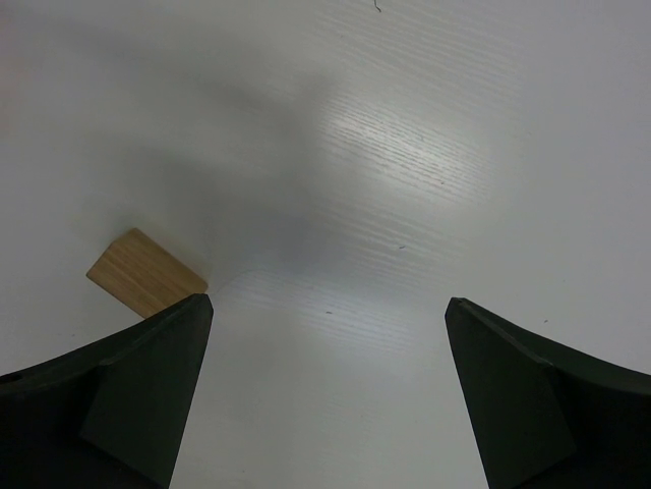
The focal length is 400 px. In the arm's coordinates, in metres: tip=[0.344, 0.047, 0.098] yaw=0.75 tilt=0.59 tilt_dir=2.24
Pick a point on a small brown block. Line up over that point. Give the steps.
Small brown block: pixel (134, 270)
Where the gripper would land: (317, 236)
Offset right in the image ≈ -0.105 m
Offset up in the image ≈ -0.012 m
Image right, in the arm's axes = (cos(yaw), sin(yaw)) = (cos(0.75), sin(0.75)) = (0.732, 0.682)
Image up, in the arm's axes = (-sin(yaw), cos(yaw)) = (-0.682, 0.732)
Move = offset right × image right + offset up × image up = -0.105 × (0.732, 0.682) + (-0.012) × (-0.682, 0.732) = (-0.069, -0.080) m
New position = tip + move = (0.344, 0.047) + (-0.069, -0.080) = (0.275, -0.033) m
Length of the move = √((-0.069)² + (-0.080)²) = 0.106 m
Already lined up (within 0.02 m)? 0.106 ≥ 0.02, so no
